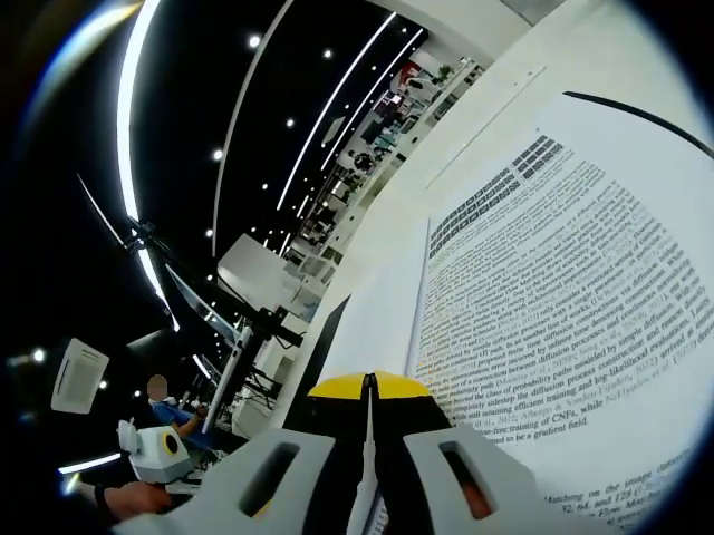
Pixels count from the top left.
Query: As seen in the photo, which lies farther from the camera: the spot at (x=416, y=365) or the spot at (x=304, y=292)?
Result: I'd go with the spot at (x=304, y=292).
Query: As seen in the photo, which lies farther from the camera: the spot at (x=363, y=235) or the spot at (x=500, y=253)?
Result: I'd go with the spot at (x=363, y=235).
Query: As seen in the photo, which lies farther from the camera: the spot at (x=408, y=125) or the spot at (x=297, y=202)?
Result: I'd go with the spot at (x=297, y=202).
Query: Compute the norm of the vector from the spot at (x=363, y=235) to the spot at (x=297, y=202). Give it in m.
Result: It comes to 5.40 m.
Query: If I'm looking through this camera, how far away is the spot at (x=319, y=118), in m?
Result: About 4.26 m from the camera.
